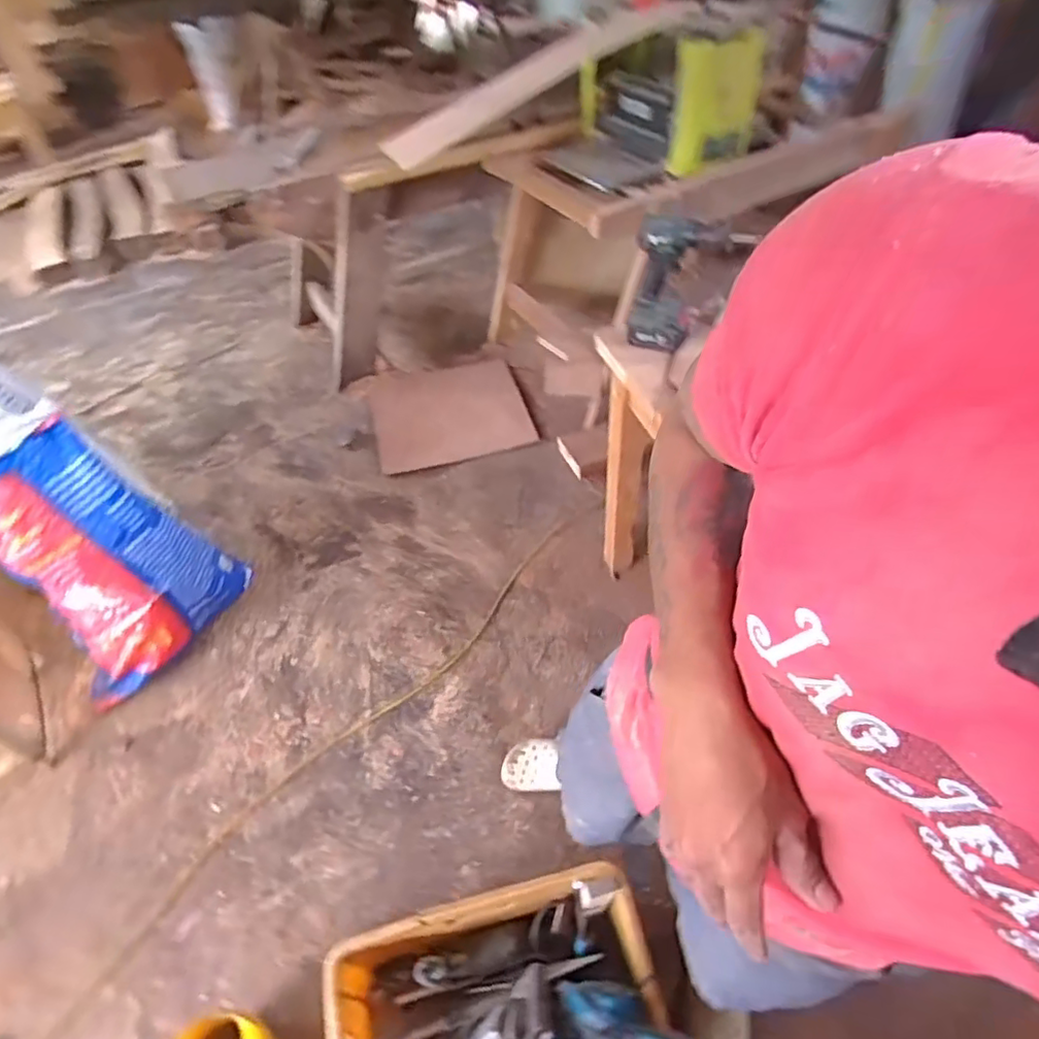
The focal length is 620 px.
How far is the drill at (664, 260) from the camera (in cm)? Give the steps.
Edges: (688, 218), (662, 352)
True span: about 26.2 cm
Span in pixels = sqrt((688 - 662)^2 + (352 - 218)^2) = 136 px
Distance = focal length * true span / span in pixels = 620 * 26.2 / 136 = 119.4 cm
